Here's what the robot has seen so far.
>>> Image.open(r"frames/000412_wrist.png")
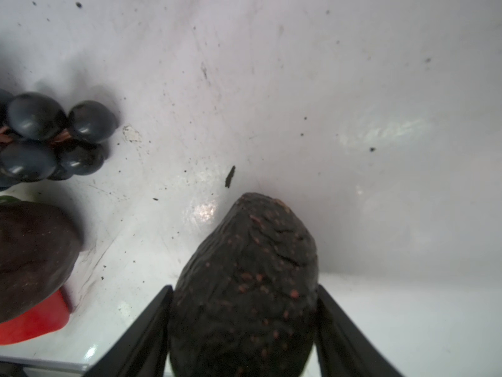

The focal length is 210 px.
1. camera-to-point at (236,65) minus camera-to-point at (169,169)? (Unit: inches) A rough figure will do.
-1
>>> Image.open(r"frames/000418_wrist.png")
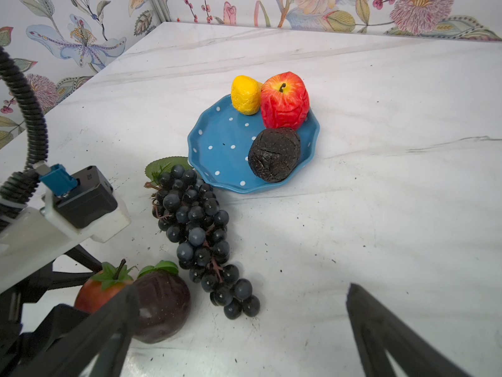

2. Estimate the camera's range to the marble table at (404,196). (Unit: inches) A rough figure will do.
10
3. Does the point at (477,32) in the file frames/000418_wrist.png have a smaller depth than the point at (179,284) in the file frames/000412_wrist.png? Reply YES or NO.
NO
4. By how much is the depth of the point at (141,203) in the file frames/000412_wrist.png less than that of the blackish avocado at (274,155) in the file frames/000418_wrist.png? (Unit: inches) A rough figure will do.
5
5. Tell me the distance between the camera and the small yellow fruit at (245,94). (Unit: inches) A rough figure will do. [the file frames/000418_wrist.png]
12
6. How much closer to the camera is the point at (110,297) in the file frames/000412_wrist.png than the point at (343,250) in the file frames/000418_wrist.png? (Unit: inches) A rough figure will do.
3
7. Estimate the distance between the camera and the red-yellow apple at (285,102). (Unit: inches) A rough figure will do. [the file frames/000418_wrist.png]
11
